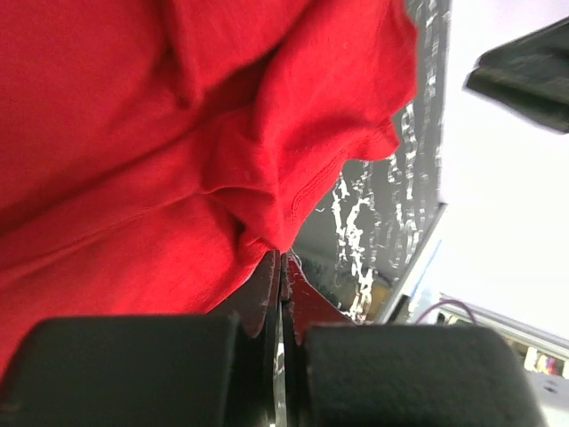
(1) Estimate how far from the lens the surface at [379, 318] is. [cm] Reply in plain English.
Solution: In camera coordinates, the surface at [379, 318] has a depth of 48.0 centimeters.
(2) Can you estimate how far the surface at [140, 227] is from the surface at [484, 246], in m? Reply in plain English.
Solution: The Euclidean distance from the surface at [484, 246] to the surface at [140, 227] measures 0.681 meters.
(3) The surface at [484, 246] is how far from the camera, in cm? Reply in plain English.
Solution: In this image, the depth of the surface at [484, 246] is roughly 66.1 centimeters.
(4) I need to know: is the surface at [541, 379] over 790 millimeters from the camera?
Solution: no
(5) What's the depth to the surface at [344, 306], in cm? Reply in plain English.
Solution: The surface at [344, 306] lies at roughly 36.8 centimeters from the camera.
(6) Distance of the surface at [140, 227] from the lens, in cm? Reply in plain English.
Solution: The surface at [140, 227] sits 15.0 centimeters from the camera.
